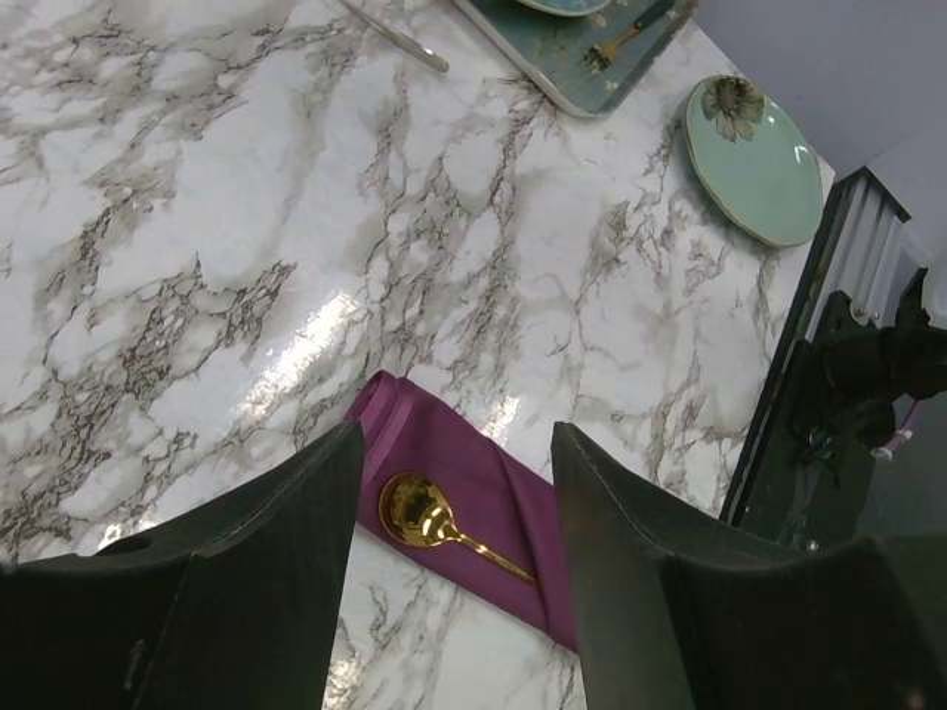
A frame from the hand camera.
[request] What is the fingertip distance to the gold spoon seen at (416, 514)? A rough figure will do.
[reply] 201 mm
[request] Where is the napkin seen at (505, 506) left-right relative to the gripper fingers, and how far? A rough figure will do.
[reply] 24 mm to the right
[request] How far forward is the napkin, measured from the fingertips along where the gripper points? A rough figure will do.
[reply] 88 mm
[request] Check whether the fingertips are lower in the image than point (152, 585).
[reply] no
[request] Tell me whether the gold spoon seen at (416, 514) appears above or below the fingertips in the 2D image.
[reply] below
